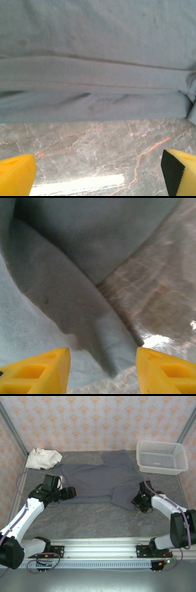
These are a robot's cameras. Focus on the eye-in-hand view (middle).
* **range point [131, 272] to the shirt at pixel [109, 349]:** 5.7 centimetres.
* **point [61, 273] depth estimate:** 10.2 centimetres.
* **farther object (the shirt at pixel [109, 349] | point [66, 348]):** The shirt at pixel [109, 349].
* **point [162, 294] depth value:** 9.7 centimetres.
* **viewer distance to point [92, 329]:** 11.1 centimetres.
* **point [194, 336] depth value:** 9.8 centimetres.
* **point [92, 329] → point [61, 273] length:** 4.4 centimetres.
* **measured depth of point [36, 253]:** 9.9 centimetres.
